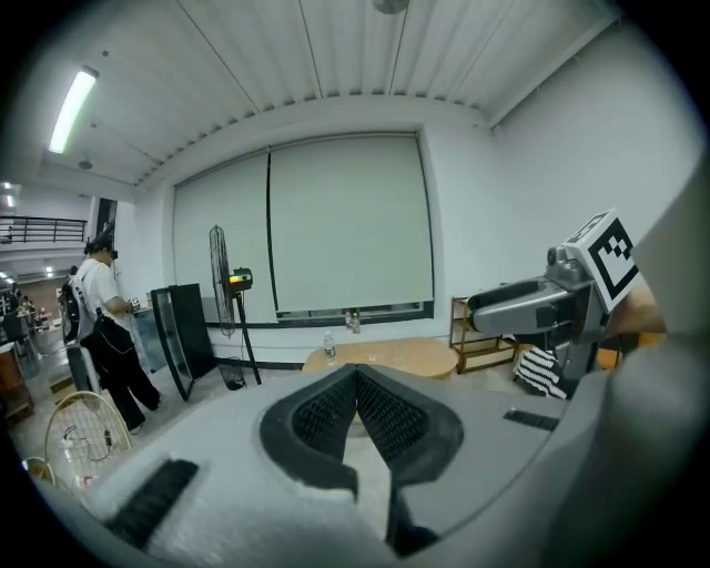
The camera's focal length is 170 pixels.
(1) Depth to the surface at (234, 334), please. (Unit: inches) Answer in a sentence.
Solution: The estimated depth of the surface at (234, 334) from the camera is 70.9 inches.
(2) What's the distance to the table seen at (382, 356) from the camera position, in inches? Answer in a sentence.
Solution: The table seen at (382, 356) is at a depth of 42.3 inches.
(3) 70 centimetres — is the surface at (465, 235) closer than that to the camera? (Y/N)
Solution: N
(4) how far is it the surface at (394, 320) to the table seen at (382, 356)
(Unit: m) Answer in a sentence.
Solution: Measured in 3D, the distance from the surface at (394, 320) to the table seen at (382, 356) is 0.886 metres.
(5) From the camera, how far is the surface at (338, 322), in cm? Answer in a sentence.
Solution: From the lens, the surface at (338, 322) is about 192.4 centimetres away.
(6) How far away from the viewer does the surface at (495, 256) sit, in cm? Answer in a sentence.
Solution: Looking through the camera, the surface at (495, 256) is about 149.8 centimetres away.
